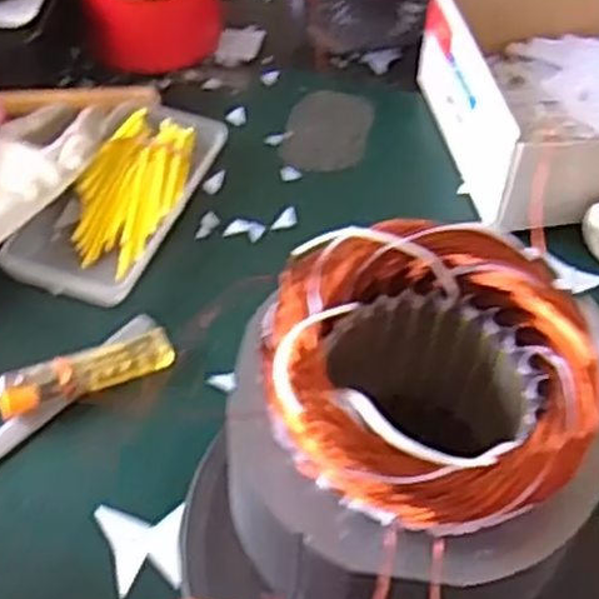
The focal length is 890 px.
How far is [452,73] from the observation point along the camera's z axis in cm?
59.3

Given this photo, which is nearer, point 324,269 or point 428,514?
point 428,514

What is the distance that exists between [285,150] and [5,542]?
30.5 cm

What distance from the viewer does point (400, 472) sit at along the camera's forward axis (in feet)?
1.008

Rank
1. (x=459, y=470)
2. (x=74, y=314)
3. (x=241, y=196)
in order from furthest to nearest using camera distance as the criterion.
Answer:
(x=241, y=196) > (x=74, y=314) > (x=459, y=470)

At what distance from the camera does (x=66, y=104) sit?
60.7 centimetres

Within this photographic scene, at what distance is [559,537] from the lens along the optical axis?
333mm

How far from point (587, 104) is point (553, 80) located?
3.2 centimetres

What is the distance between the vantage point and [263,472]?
35.7cm

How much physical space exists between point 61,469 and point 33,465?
0.015 meters

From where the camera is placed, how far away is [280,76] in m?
0.667

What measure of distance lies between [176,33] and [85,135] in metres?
0.143

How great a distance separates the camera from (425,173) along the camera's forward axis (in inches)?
23.93

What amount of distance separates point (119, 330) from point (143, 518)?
112mm

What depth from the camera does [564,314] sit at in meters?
0.348

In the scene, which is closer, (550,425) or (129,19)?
(550,425)

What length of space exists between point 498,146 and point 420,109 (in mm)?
128

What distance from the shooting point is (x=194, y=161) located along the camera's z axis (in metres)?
0.582

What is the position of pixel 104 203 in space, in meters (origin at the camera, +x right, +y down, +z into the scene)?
(-0.121, -0.061, 0.563)

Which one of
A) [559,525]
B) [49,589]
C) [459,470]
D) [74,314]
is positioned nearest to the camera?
[459,470]

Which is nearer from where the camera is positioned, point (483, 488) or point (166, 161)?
point (483, 488)

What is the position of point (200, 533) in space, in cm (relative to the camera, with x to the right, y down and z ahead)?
(-4.5, 10.8, 43.6)

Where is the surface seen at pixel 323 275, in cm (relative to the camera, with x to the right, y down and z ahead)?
(0.9, -1.0, 34.8)
